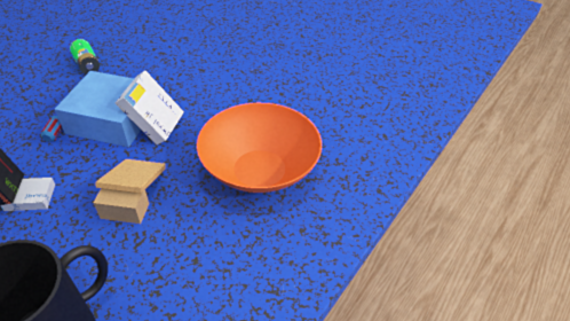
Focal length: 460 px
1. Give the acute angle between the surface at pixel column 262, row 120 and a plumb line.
~40°
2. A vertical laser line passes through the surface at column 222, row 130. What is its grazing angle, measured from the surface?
~39°
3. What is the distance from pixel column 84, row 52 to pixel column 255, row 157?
~36 cm
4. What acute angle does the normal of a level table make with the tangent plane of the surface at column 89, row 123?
~0°
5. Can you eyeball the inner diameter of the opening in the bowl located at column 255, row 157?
~15 cm
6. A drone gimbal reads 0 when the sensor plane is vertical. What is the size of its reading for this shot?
~45°
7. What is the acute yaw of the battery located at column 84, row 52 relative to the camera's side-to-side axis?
~59°
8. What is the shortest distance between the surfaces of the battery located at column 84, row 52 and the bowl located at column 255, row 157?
~27 cm
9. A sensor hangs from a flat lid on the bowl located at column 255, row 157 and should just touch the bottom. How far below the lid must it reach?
~5 cm
